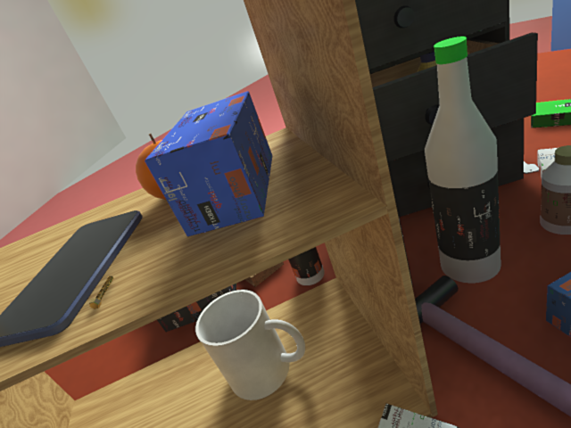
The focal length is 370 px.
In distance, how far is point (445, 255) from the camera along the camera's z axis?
19.64 inches

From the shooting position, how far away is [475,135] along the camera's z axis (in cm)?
39.8

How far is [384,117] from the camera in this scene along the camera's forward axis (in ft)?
1.746

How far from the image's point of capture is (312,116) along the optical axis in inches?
12.72

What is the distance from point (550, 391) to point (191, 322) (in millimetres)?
478

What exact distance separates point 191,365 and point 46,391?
0.616ft

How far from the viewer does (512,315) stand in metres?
0.439

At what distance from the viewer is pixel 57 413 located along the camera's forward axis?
0.495 m

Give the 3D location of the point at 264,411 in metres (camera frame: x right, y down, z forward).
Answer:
(-0.024, 0.229, 0.430)

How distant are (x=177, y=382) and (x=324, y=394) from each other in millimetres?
209

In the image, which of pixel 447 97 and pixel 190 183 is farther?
pixel 447 97

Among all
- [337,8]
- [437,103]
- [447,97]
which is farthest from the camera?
[437,103]

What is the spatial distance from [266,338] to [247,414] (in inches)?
3.77

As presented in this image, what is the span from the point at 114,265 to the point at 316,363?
28.0cm

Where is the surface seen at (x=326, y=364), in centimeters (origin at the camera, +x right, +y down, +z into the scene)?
(5.1, 18.4, 45.6)

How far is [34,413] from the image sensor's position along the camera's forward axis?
45.7cm

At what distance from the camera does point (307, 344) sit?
0.490 meters

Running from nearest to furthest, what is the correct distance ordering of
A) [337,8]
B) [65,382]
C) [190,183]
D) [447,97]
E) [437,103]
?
1. [337,8]
2. [190,183]
3. [447,97]
4. [437,103]
5. [65,382]

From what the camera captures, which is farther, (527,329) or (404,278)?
(527,329)

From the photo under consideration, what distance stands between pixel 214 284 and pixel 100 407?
1.354 feet

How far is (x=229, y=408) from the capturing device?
44.7 cm

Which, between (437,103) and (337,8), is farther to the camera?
(437,103)

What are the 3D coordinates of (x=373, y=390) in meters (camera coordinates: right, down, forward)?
(0.097, 0.195, 0.409)
